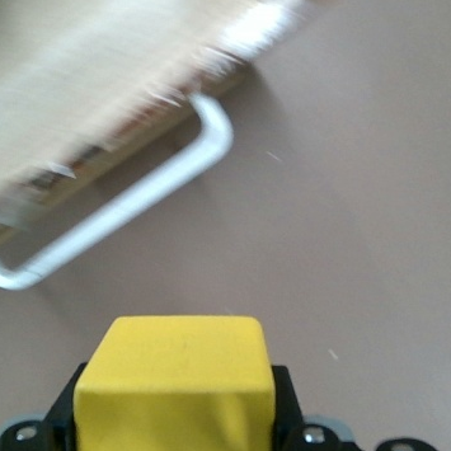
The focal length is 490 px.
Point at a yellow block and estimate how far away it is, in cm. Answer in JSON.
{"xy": [174, 391], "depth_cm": 12.1}
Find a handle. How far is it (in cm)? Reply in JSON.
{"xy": [208, 148], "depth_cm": 28.6}
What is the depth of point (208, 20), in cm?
29.3
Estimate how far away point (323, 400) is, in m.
0.46
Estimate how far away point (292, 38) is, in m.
0.42
